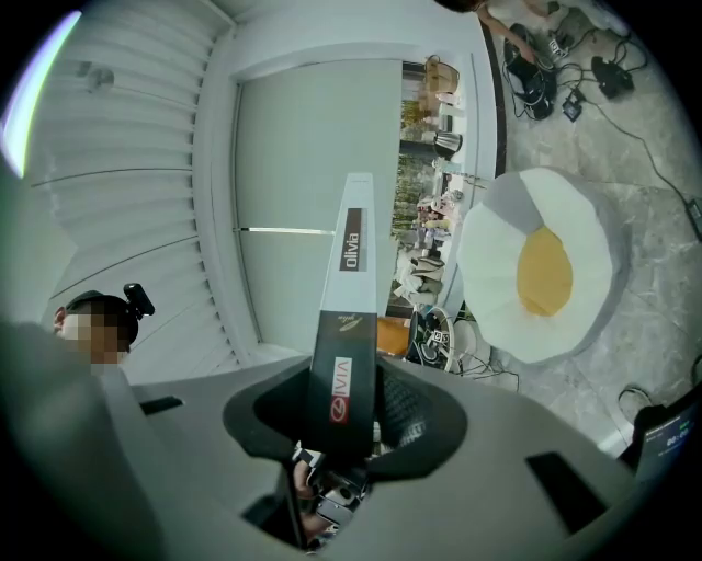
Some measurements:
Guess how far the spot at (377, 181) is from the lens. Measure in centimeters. 131 cm or so.
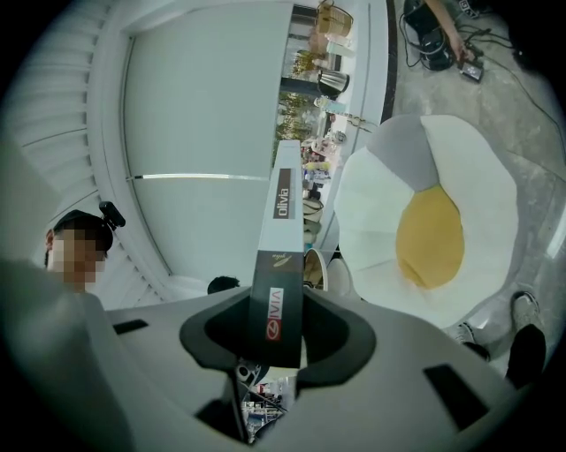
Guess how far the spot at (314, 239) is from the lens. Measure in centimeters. 127 cm or so.
